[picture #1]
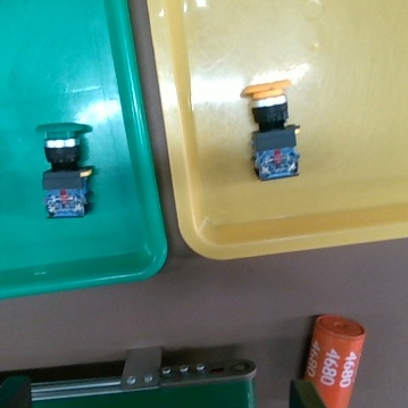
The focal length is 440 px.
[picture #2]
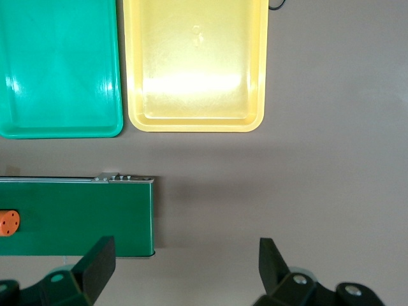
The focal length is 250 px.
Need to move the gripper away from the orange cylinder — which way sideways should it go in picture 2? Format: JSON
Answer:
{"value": "right"}
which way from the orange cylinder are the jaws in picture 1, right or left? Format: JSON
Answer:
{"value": "left"}
